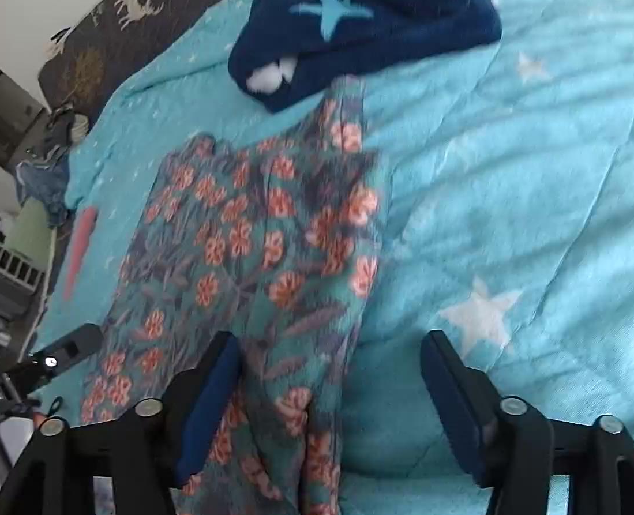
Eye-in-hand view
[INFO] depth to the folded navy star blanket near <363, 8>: 18.7 cm
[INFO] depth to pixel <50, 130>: 97.8 cm
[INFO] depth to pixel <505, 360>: 10.5 cm
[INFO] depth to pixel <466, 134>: 15.6 cm
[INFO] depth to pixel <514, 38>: 17.4 cm
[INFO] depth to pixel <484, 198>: 13.7 cm
